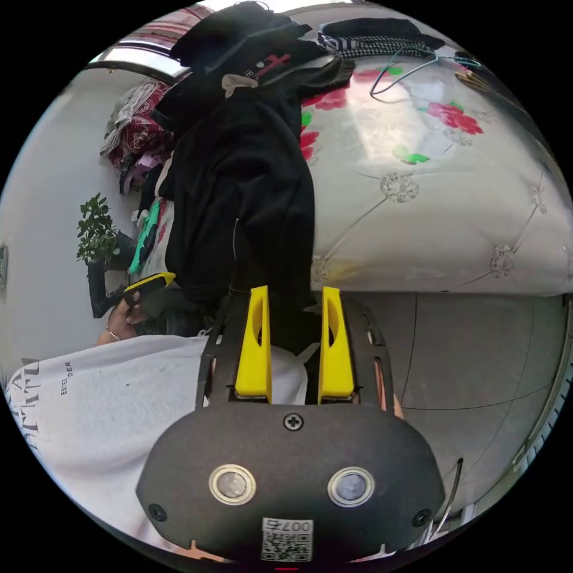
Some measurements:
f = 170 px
Input: How do the spot at (335, 436) and the spot at (147, 234) compare, which is closer to the camera?
Output: the spot at (335, 436)
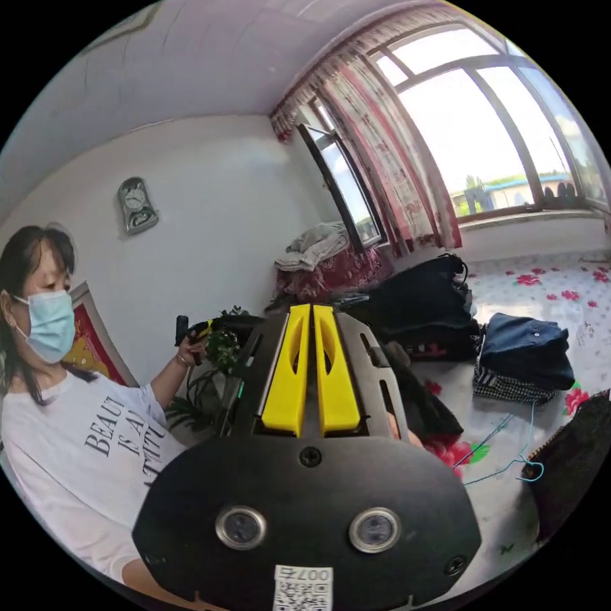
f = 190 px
Input: How do the spot at (438, 303) and the spot at (192, 189) compare, which is closer to the camera?
Output: the spot at (438, 303)
